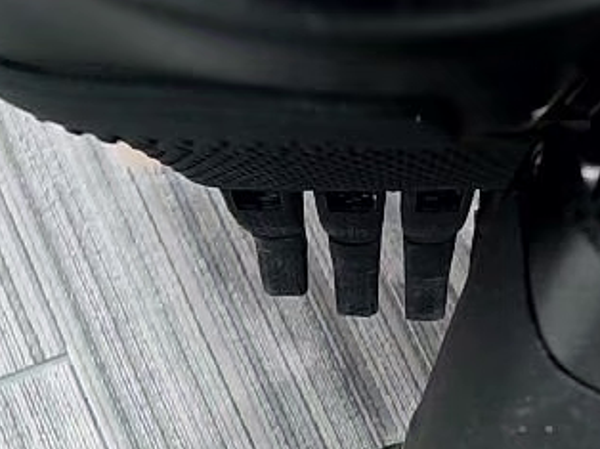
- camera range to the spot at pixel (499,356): 65 mm
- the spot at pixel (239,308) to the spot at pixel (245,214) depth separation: 436 mm
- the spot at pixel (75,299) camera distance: 576 mm
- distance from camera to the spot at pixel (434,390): 81 mm
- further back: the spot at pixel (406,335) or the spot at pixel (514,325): The spot at pixel (406,335)
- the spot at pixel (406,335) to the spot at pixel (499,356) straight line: 498 mm
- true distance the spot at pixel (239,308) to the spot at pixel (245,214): 446 mm
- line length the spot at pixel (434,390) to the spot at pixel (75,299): 544 mm
